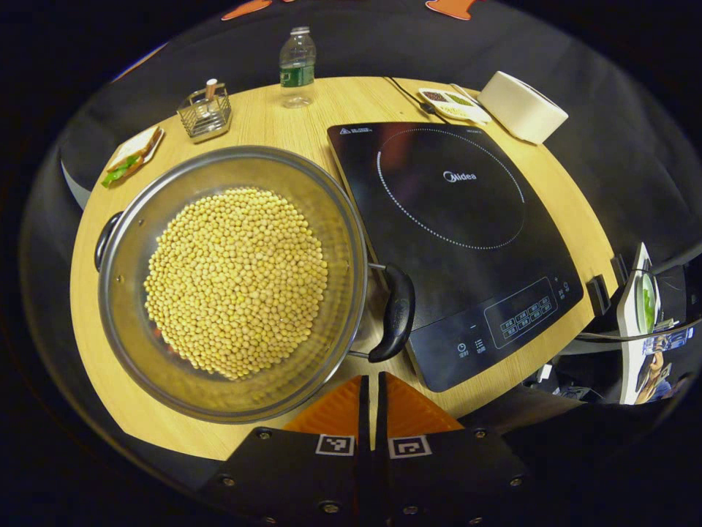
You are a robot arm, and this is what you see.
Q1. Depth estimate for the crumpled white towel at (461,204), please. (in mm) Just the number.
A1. not in frame

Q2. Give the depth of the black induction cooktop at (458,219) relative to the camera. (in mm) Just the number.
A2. 199

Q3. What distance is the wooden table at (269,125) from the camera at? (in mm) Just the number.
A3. 293

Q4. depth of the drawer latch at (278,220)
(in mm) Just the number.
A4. not in view

